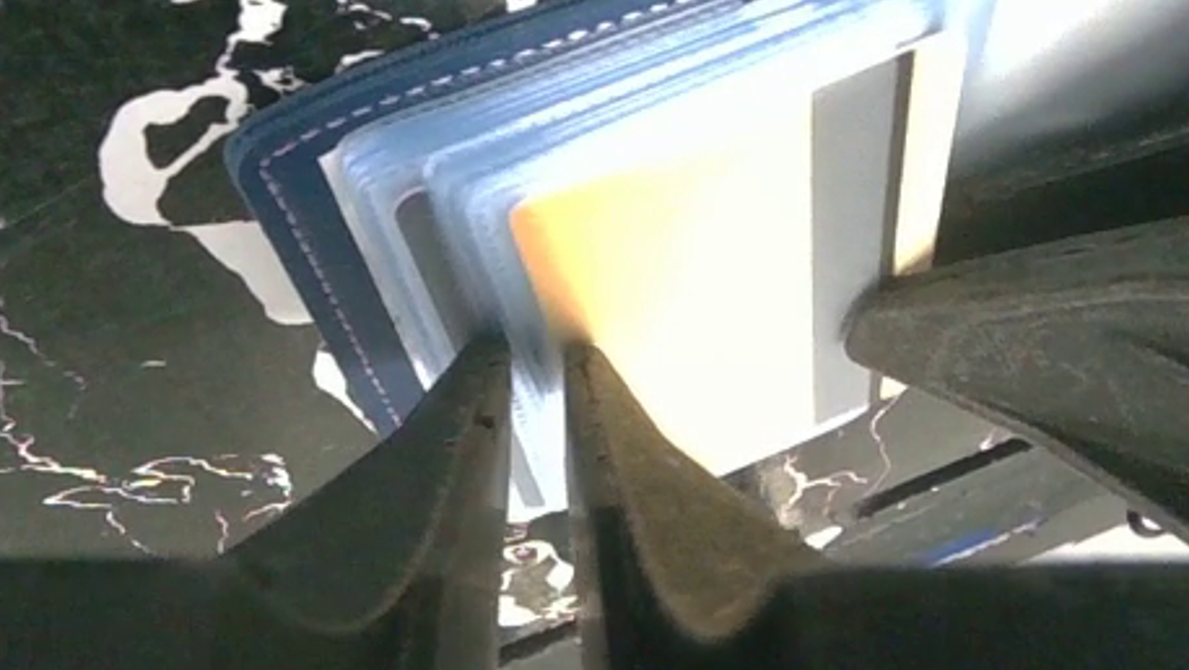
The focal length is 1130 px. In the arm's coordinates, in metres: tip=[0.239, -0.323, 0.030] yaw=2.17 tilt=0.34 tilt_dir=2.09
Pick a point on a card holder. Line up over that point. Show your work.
Card holder: pixel (320, 138)
Spot straight below the gripper: (500, 289)
Offset right in the picture ~ -0.020 m
Offset up in the picture ~ 0.043 m
Picture right, in the arm's axes = (cos(yaw), sin(yaw)) = (cos(2.17), sin(2.17)) = (-0.564, 0.826)
Picture up, in the arm's axes = (-sin(yaw), cos(yaw)) = (-0.826, -0.564)
Move = offset right * picture right + offset up * picture up = -0.020 * (-0.564, 0.826) + 0.043 * (-0.826, -0.564) = (-0.024, -0.041) m
Target = tip + move = (0.239, -0.323) + (-0.024, -0.041) = (0.215, -0.364) m
Length of the move = sqrt((-0.024)**2 + (-0.041)**2) = 0.048 m
Already lined up (within 0.02 m)? 0.048 >= 0.02, so no
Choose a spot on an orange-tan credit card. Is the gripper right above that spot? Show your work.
Orange-tan credit card: pixel (689, 281)
Spot straight below the gripper: (500, 289)
Offset right in the picture ~ 0.020 m
Offset up in the picture ~ 0.014 m
Picture right, in the arm's axes = (cos(yaw), sin(yaw)) = (cos(2.17), sin(2.17)) = (-0.564, 0.826)
Picture up, in the arm's axes = (-sin(yaw), cos(yaw)) = (-0.826, -0.564)
Move = offset right * picture right + offset up * picture up = 0.020 * (-0.564, 0.826) + 0.014 * (-0.826, -0.564) = (-0.023, 0.009) m
Target = tip + move = (0.239, -0.323) + (-0.023, 0.009) = (0.216, -0.314) m
Length of the move = sqrt((-0.023)**2 + 0.009**2) = 0.025 m
Lined up (within 0.02 m)? 0.025 >= 0.02, so no
